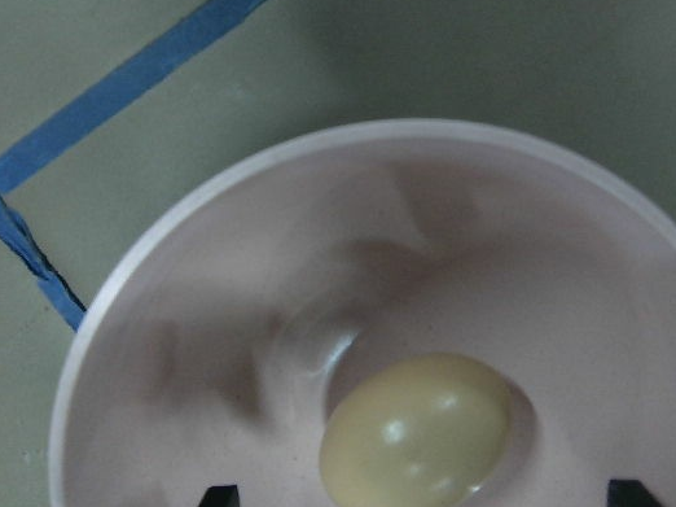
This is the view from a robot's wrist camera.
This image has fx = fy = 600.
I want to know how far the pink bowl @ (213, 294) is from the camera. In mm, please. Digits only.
150

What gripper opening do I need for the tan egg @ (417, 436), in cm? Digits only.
4.1

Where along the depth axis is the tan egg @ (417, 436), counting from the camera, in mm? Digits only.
161

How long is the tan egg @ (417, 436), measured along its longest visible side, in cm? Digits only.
5.8

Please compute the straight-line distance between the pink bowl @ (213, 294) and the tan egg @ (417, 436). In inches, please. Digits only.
2.6

